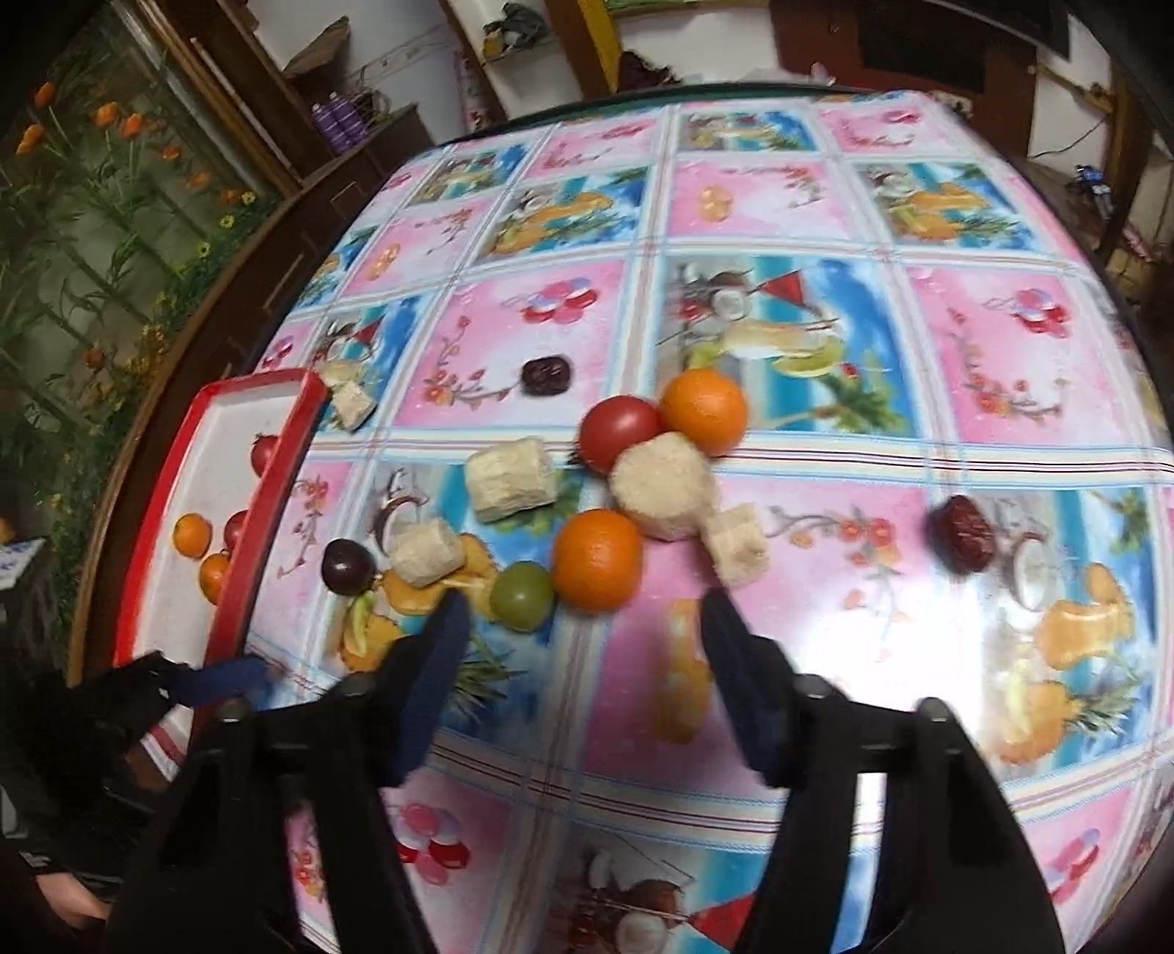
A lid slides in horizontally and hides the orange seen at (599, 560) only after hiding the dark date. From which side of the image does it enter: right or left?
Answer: Right
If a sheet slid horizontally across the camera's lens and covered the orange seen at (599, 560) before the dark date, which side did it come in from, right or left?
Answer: Left
